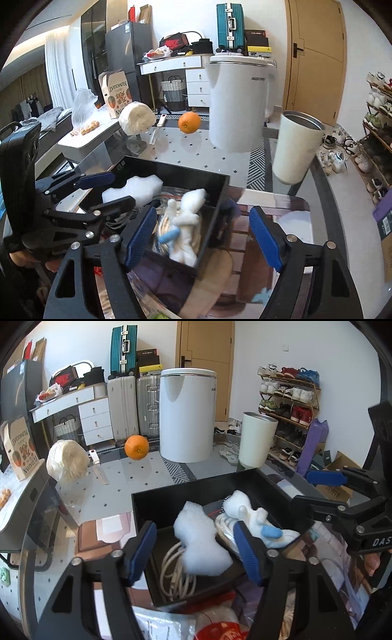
Is the spot at pixel (238, 496) less than 120 mm from the camera?
Nope
Is the orange at (136, 448) less than 460 mm from the camera?
Yep
Is the spot at pixel (85, 434) less than 700 mm from the camera?
Nope
Is the spot at pixel (248, 570) less than 180 mm from the camera?
Yep
Is the spot at pixel (119, 491) less than 500 mm from the camera?
Yep
Is the spot at pixel (153, 474) less than 100 mm from the camera?
Nope
